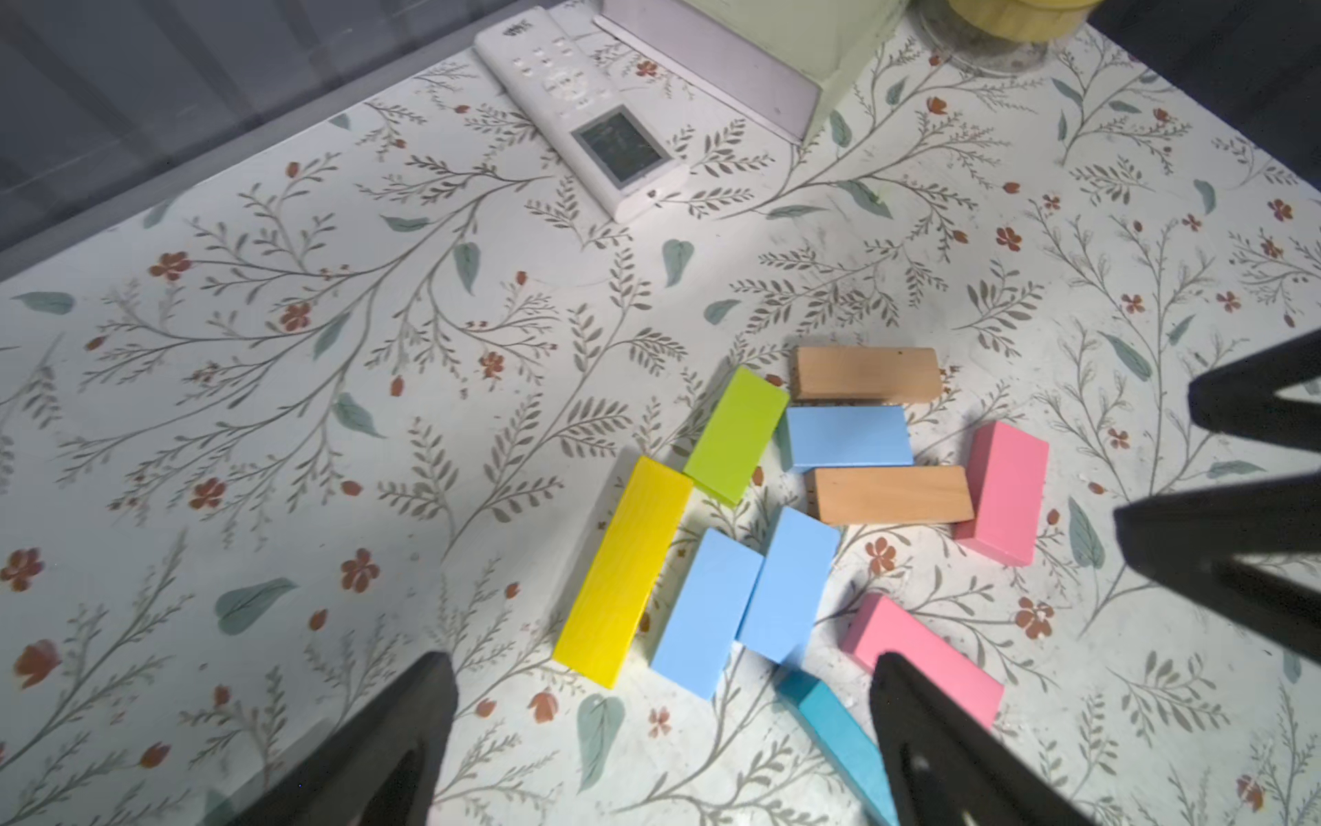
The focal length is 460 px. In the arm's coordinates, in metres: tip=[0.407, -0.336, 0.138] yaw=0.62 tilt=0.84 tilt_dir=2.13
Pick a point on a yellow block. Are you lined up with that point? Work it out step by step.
Yellow block: at (594, 638)
Where the gripper would land if lowered straight down: (642, 635)
Error right in the image: about -0.021 m
Error up in the image: about 0.000 m
Image right, in the arm's axes = (cos(yaw), sin(yaw)) = (cos(0.62), sin(0.62)) = (0.814, 0.581)
Image up, in the arm's axes = (-sin(yaw), cos(yaw)) = (-0.581, 0.814)
Move = error right * image right + error up * image up = -0.021 * (0.814, 0.581) + 0.000 * (-0.581, 0.814) = (-0.017, -0.012) m
New position = tip + move = (0.407, -0.336) + (-0.017, -0.012) = (0.390, -0.348) m
Distance to move = sqrt((-0.017)^2 + (-0.012)^2) = 0.021 m
Lined up (within 0.02 m)? 0.021 >= 0.02, so no
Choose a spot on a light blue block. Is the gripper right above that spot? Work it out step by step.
Light blue block: at (690, 658)
Where the gripper would land if lowered straight down: (642, 635)
Error right in the image: about 0.019 m
Error up in the image: about -0.008 m
Image right, in the arm's axes = (cos(yaw), sin(yaw)) = (cos(0.62), sin(0.62)) = (0.814, 0.581)
Image up, in the arm's axes = (-sin(yaw), cos(yaw)) = (-0.581, 0.814)
Move = error right * image right + error up * image up = 0.019 * (0.814, 0.581) + (-0.008) * (-0.581, 0.814) = (0.020, 0.005) m
New position = tip + move = (0.407, -0.336) + (0.020, 0.005) = (0.427, -0.331) m
Distance to move = sqrt(0.020^2 + 0.005^2) = 0.021 m
Lined up (within 0.02 m)? 0.021 >= 0.02, so no
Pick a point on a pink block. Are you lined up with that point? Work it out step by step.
Pink block: at (883, 629)
Where the gripper would land if lowered straight down: (642, 635)
Error right in the image: about 0.105 m
Error up in the image: about 0.002 m
Image right, in the arm's axes = (cos(yaw), sin(yaw)) = (cos(0.62), sin(0.62)) = (0.814, 0.581)
Image up, in the arm's axes = (-sin(yaw), cos(yaw)) = (-0.581, 0.814)
Move = error right * image right + error up * image up = 0.105 * (0.814, 0.581) + 0.002 * (-0.581, 0.814) = (0.084, 0.063) m
New position = tip + move = (0.407, -0.336) + (0.084, 0.063) = (0.491, -0.273) m
Distance to move = sqrt(0.084^2 + 0.063^2) = 0.105 m
Lined up (within 0.02 m)? 0.105 >= 0.02, so no
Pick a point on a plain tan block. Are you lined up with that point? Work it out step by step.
Plain tan block: at (850, 494)
Where the gripper would land if lowered straight down: (642, 635)
Error right in the image: about 0.099 m
Error up in the image: about 0.057 m
Image right, in the arm's axes = (cos(yaw), sin(yaw)) = (cos(0.62), sin(0.62)) = (0.814, 0.581)
Image up, in the arm's axes = (-sin(yaw), cos(yaw)) = (-0.581, 0.814)
Move = error right * image right + error up * image up = 0.099 * (0.814, 0.581) + 0.057 * (-0.581, 0.814) = (0.047, 0.104) m
New position = tip + move = (0.407, -0.336) + (0.047, 0.104) = (0.454, -0.232) m
Distance to move = sqrt(0.047^2 + 0.104^2) = 0.114 m
Lined up (within 0.02 m)? 0.114 >= 0.02, so no
